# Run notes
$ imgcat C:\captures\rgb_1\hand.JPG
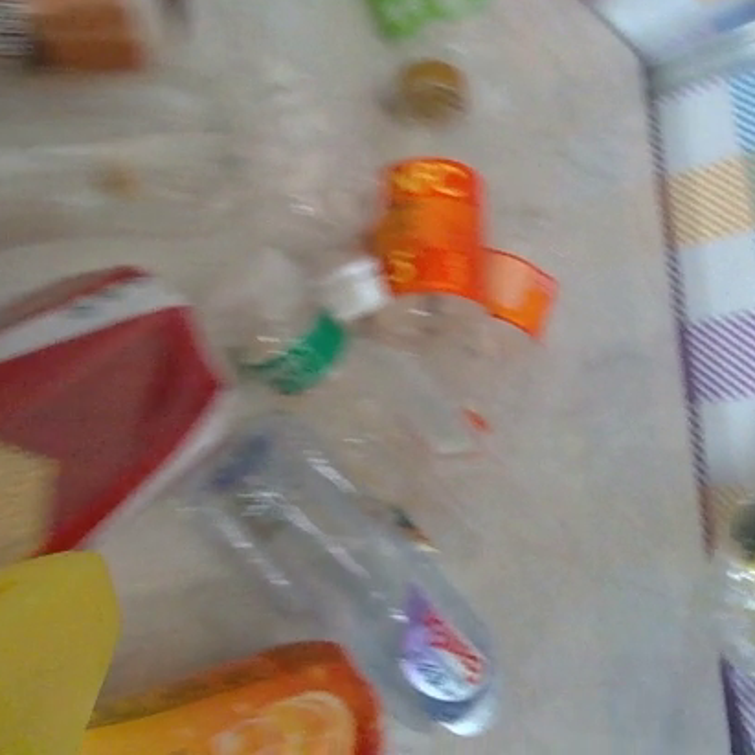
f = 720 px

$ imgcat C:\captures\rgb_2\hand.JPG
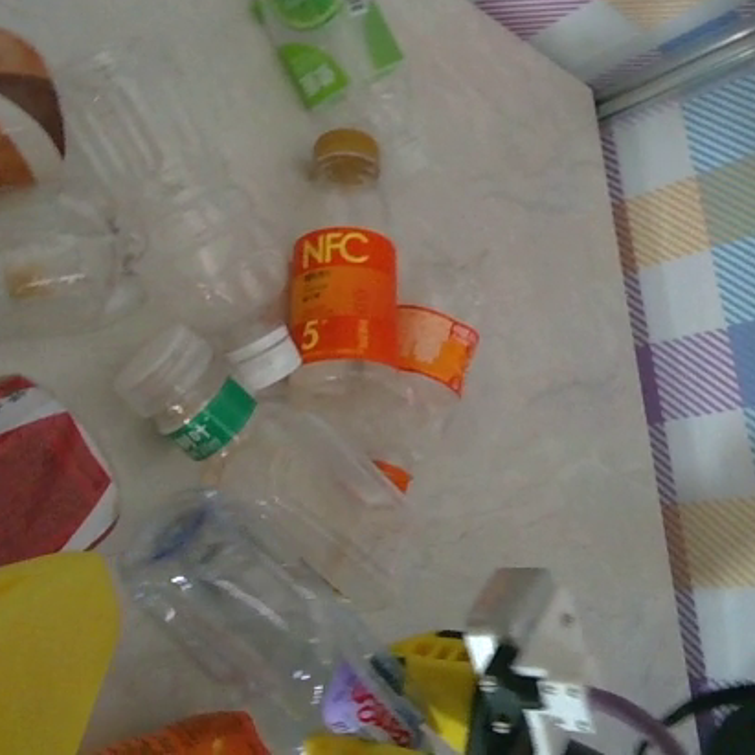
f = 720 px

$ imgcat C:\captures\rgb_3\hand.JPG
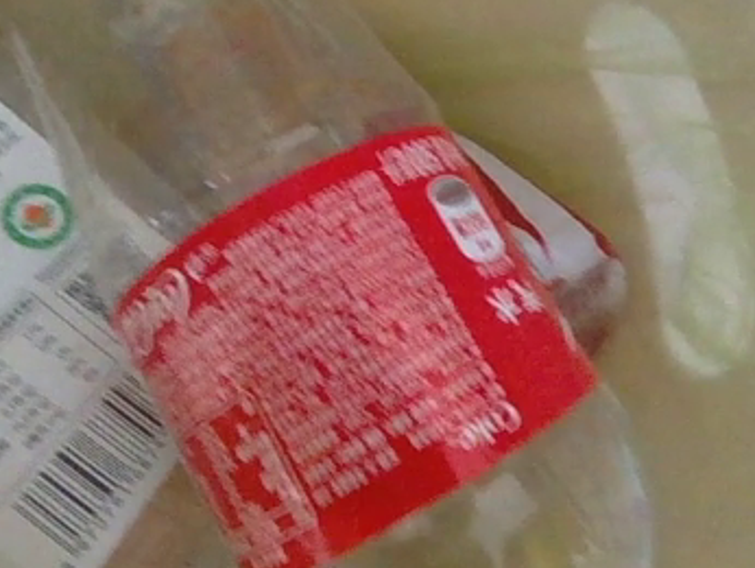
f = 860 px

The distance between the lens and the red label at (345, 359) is 11.1 cm.
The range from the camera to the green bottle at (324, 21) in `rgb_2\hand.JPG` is 41.8 cm.
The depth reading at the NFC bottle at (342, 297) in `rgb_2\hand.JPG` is 37.2 cm.
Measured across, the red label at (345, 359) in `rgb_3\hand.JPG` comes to 5.7 cm.
